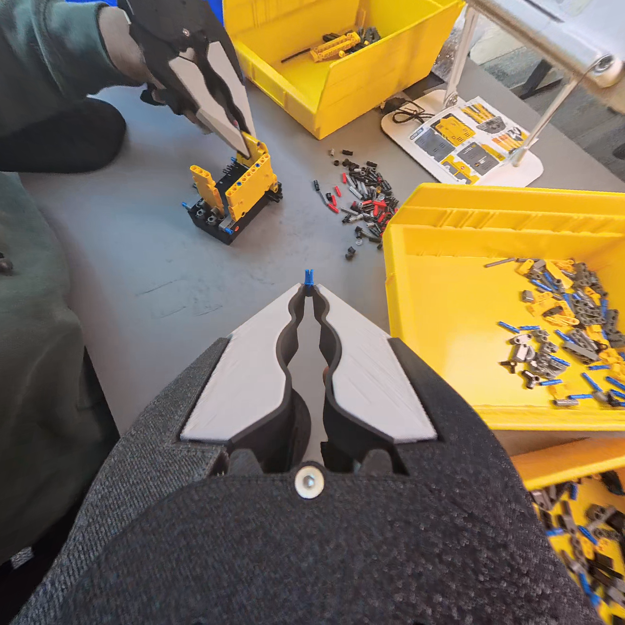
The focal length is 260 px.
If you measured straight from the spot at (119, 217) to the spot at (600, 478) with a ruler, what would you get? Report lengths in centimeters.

around 60.1 cm

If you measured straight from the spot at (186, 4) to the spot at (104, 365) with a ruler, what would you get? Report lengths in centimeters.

around 36.0 cm

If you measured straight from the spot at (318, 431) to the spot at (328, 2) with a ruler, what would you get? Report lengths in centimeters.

around 67.0 cm

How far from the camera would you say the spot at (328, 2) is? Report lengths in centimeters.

around 44.4 cm

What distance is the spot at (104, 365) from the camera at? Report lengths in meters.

around 0.272 m

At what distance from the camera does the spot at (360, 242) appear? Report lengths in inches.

around 13.3 in

